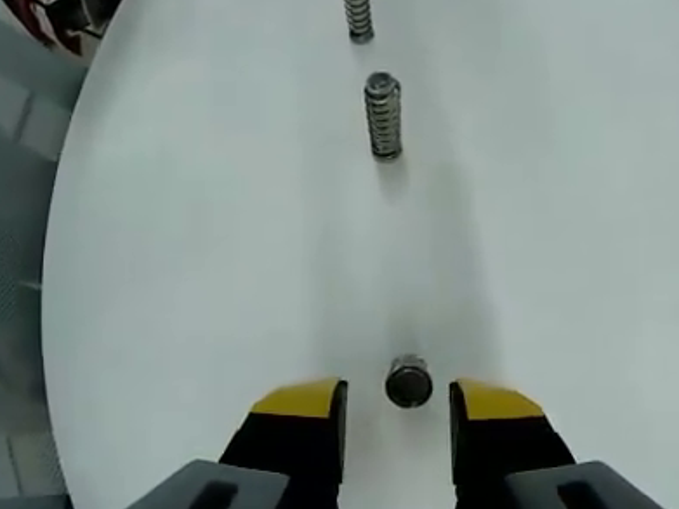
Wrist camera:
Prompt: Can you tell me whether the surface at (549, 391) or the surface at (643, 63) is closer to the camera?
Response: surface at (549, 391)

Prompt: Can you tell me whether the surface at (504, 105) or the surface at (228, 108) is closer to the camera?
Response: surface at (504, 105)

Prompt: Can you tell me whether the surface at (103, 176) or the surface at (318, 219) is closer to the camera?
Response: surface at (318, 219)

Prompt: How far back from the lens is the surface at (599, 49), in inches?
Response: 7.3

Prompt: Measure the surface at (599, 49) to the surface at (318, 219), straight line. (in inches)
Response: 9.2

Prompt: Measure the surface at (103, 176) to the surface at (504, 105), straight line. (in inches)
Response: 10.9

